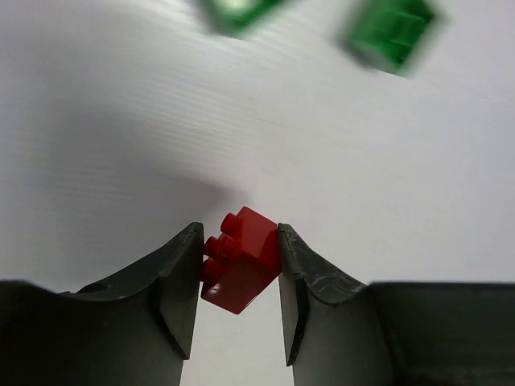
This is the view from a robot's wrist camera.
Query: A gripper sweeps horizontally across the image from the left edge to the right edge. Which does it pass first, the red lego @ 242,264 or the green lego @ 390,27?
[1] the green lego
[2] the red lego
Result: 2
Query: Which side of the red lego @ 242,264, left or right from the camera's view, is nearer to the green lego @ 390,27 for a hand to reach in?
[1] right
[2] left
Result: 1
